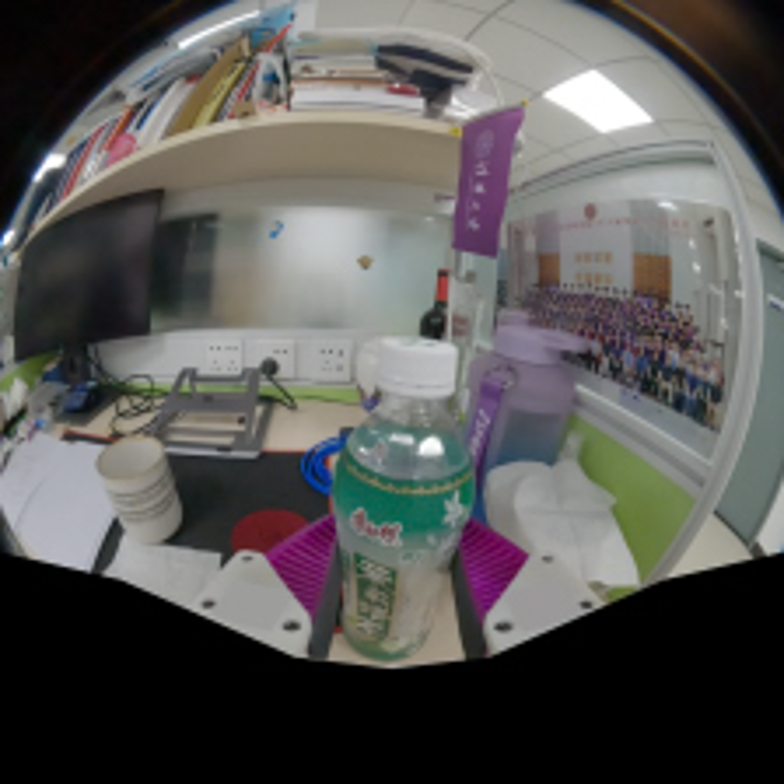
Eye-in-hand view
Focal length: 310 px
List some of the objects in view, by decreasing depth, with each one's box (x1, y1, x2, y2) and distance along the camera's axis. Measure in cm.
dark wine bottle: [420, 270, 448, 340], 55.2 cm
gray laptop stand: [154, 368, 273, 458], 47.6 cm
blue coiled cable: [301, 434, 346, 494], 37.1 cm
red round coaster: [231, 511, 308, 553], 26.7 cm
purple pennant flag: [452, 105, 525, 256], 25.1 cm

